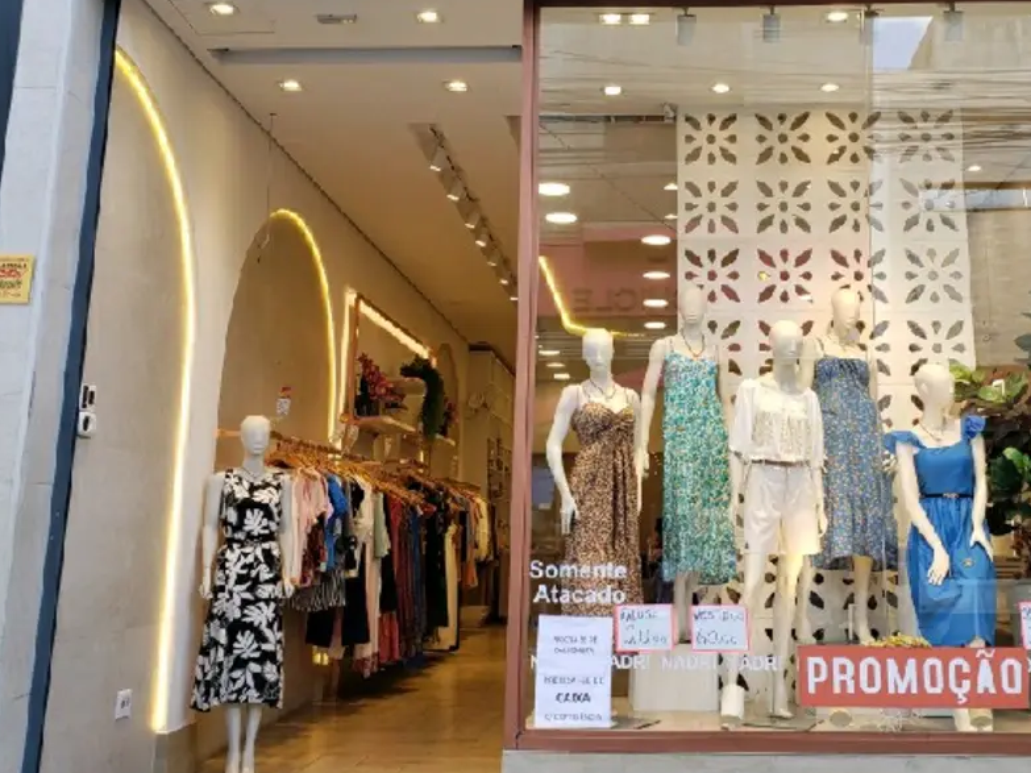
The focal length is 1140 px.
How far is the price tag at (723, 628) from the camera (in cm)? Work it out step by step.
Edges: (690, 628), (748, 628)
Actual span ≈ 22.9 cm
Span in pixels = 748 - 690 = 58 px
Depth = focal length × actual span / span in pixels = 1140 × 22.9 / 58 = 450.1 cm
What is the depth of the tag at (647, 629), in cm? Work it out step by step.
Edges: (614, 629), (674, 629)
Actual span ≈ 23.9 cm
Span in pixels = 674 - 614 = 60 px
Depth = focal length × actual span / span in pixels = 1140 × 23.9 / 60 = 454.1 cm
